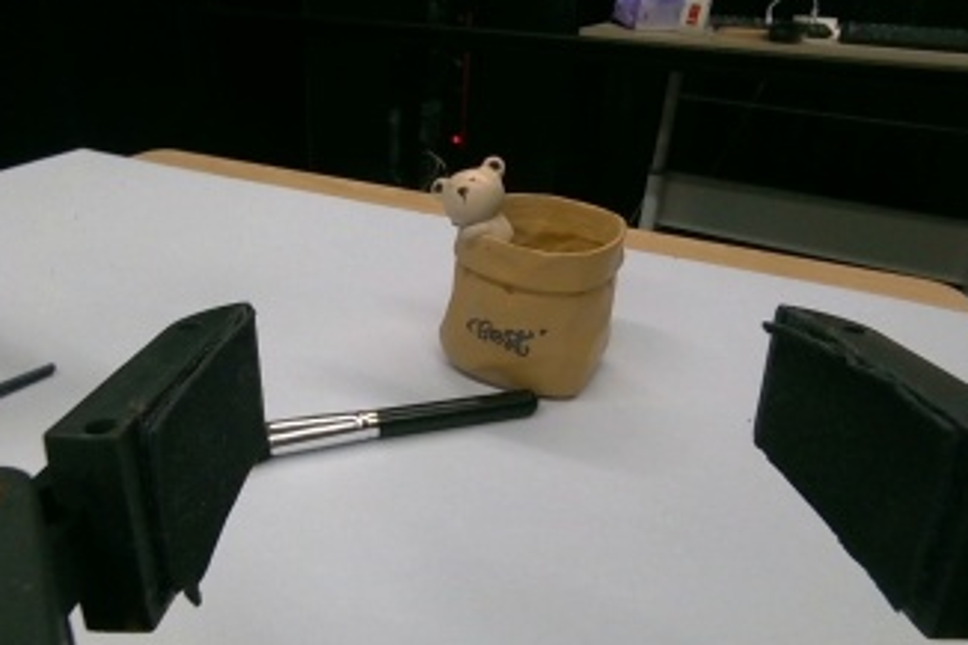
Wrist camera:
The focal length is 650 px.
the tan pouch how wide
I need it in centimeters.
=> Somewhere near 7.2 cm.
Compute the depth of the tan pouch in camera coordinates. I need it in centimeters.
=> I'd estimate 28.1 cm.
Range to the black makeup brush (centimeters)?
=> Roughly 28.0 cm from the viewpoint.
